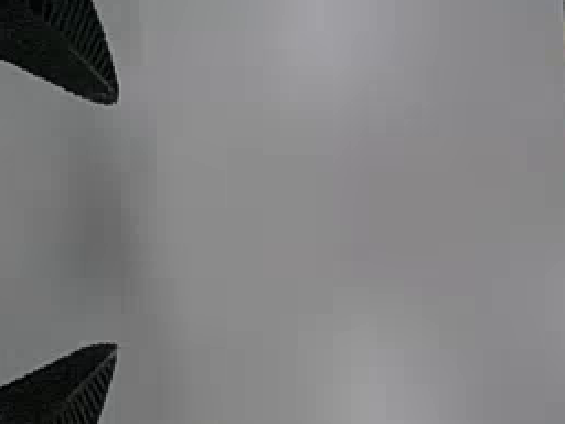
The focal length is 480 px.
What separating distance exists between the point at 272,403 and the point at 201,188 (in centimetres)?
12.2

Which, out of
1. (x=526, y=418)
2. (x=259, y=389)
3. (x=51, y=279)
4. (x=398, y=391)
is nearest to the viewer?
(x=51, y=279)

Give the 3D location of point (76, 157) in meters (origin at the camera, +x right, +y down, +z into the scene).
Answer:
(-0.090, -0.024, 0.215)

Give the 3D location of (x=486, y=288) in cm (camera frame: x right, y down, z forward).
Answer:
(15.4, 5.7, 35.1)

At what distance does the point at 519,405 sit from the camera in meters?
0.37

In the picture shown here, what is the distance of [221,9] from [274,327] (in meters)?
0.17

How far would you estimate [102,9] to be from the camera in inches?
8.79

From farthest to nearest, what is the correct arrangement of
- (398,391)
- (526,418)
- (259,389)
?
(526,418), (398,391), (259,389)

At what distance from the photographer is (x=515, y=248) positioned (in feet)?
1.22

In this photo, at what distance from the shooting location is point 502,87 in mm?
368

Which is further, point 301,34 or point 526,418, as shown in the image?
point 526,418

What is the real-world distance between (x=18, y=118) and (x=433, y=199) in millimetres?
248

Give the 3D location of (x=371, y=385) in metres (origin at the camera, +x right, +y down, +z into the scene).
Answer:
(0.056, 0.108, 0.293)

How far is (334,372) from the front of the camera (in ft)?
0.92

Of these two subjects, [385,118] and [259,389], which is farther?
[385,118]

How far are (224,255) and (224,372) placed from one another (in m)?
0.06

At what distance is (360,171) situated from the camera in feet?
0.96

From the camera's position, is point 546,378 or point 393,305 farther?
point 546,378

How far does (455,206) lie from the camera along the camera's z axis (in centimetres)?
33.7

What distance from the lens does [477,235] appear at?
34.8 cm

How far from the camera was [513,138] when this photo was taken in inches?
14.66

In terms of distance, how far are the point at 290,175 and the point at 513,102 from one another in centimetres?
21.8

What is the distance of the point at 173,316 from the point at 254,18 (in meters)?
0.16
